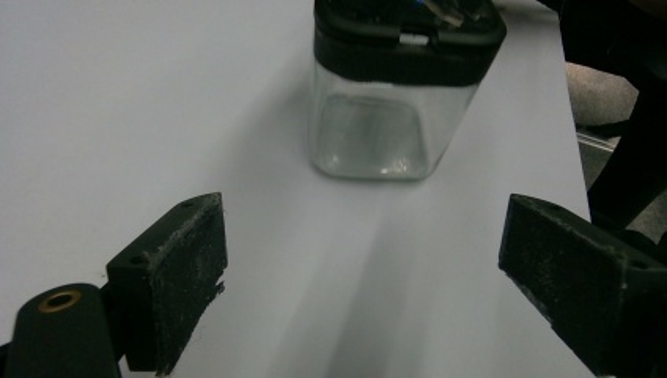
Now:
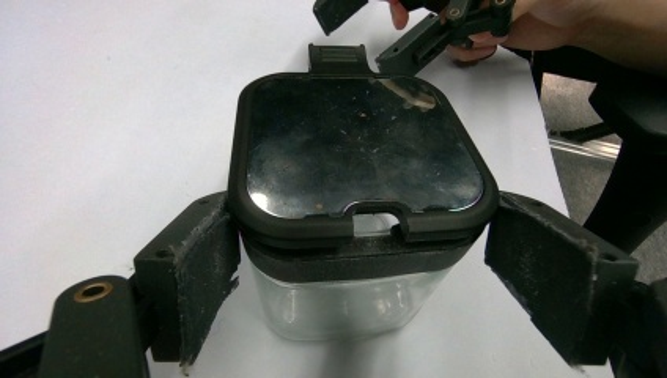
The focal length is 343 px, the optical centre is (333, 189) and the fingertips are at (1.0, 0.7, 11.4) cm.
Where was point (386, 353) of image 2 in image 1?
[407, 200]
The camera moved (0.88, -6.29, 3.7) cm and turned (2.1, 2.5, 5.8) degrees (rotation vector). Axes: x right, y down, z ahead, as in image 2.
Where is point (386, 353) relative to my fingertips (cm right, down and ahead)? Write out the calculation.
In image 1: (407, 200)
Lens distortion: small
Corrected for the turn = (407, 200) rotated by (-2.1, -2.5, -5.8) degrees = (393, 206)
Disparity in y = 206 − 353 = -147 px
Pixels from centre = 206 − 189 = 17 px
Depth = (focal length × move down − pixels from centre × move ahead) ÷ disparity = (343 × (-6.29) − 17 × 3.7) ÷ (-147) = (-2157.47 − 62.9) ÷ (-147) = -2220.37 ÷ (-147) = 15.1 cm
Right of the camera = (x − centre x) × depth ÷ focal length = (386 − 333) × 15.1 ÷ 343 = 2.3 cm
Down from the camera = (y − centre y) × depth ÷ focal length = (353 − 189) × 15.1 ÷ 343 = 7.2 cm
Offset = (right, down, depth) − fingertips = (2.3, 7.2, 15.1) − (1.0, 0.7, 11.4) = (1.3, 6.5, 3.7) cm
Between the fingers? no
